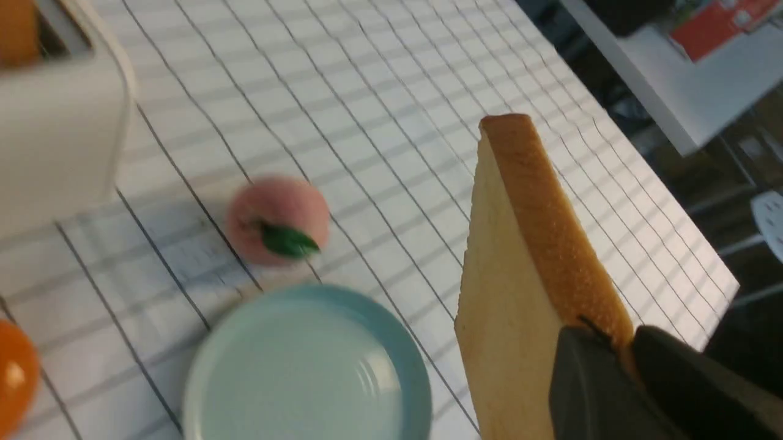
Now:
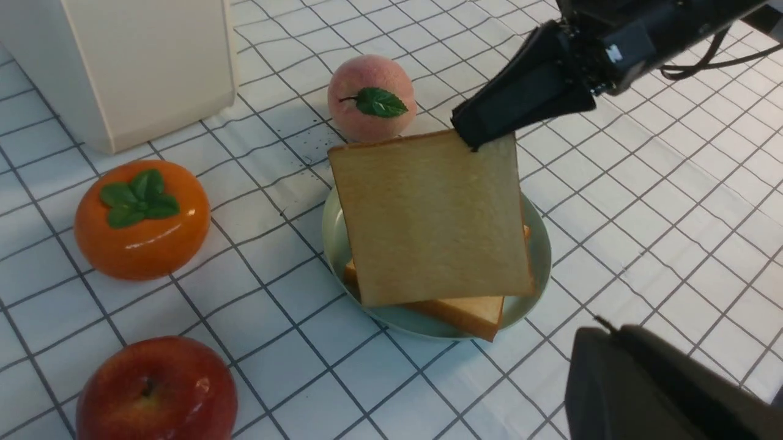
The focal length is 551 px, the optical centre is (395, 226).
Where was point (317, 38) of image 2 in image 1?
[226, 102]
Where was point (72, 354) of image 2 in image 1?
out of view
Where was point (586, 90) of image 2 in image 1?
moved
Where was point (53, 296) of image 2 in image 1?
out of view
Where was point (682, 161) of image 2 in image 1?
hidden
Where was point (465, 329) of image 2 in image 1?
out of view
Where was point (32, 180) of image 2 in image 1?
out of view
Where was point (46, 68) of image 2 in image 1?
out of view
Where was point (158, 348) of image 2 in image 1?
out of view
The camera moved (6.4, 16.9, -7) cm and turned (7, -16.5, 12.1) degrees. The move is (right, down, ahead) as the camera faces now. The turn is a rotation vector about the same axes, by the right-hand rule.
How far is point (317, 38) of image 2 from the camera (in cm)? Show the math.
Same point in image 1: (226, 102)
Lens distortion: small
Corrected for the turn = (226, 102) rotated by (-7, 16.5, -12.1) degrees = (376, 195)
Shift in y = 195 - 38 = 157 px
Pixels from centre = 195 - 226 = -31 px
Depth = (focal length · move down - pixels from centre · move ahead) / shift = (551 · 16.9 - (-31) · (-7)) / 157 = (9311.9 - 217) / 157 = 9094.9 / 157 = 57.9 cm
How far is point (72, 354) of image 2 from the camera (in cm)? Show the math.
Same point in image 1: out of view, so can't triangulate
Depth by eye ≈ 34.4 cm
